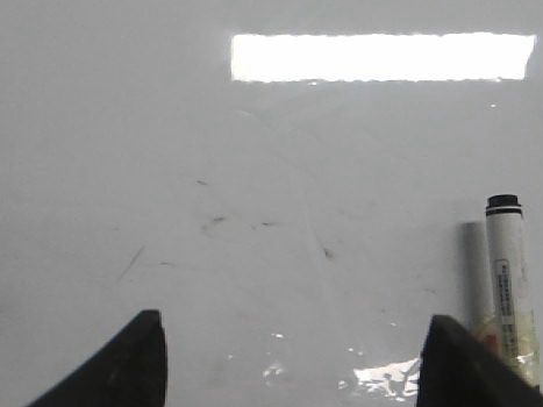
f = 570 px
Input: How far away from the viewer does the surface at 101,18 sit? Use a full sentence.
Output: The estimated depth of the surface at 101,18 from the camera is 9.7 inches.
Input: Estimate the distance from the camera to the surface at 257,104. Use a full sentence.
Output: The surface at 257,104 lies at roughly 9.8 inches from the camera.
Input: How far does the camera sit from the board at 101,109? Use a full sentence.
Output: The distance between the lens and the board at 101,109 is 9.4 inches.
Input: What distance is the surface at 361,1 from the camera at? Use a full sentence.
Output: As far as I can tell, the surface at 361,1 is 10.5 inches from the camera.
